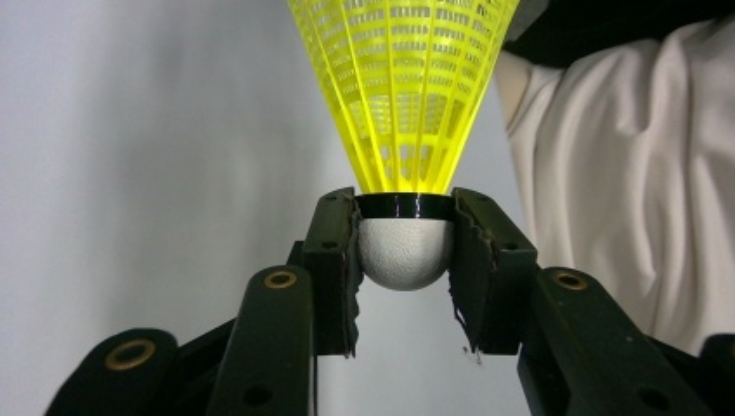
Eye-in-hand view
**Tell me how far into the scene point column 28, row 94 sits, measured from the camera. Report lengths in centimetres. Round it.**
About 22 centimetres.

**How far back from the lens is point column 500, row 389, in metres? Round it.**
It's roughly 0.21 metres from the lens.

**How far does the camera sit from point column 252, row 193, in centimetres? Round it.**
The camera is 22 centimetres from point column 252, row 193.

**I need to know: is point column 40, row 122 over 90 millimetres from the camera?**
Yes

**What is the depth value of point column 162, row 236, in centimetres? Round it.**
It's about 20 centimetres away.

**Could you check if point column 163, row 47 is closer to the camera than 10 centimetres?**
No

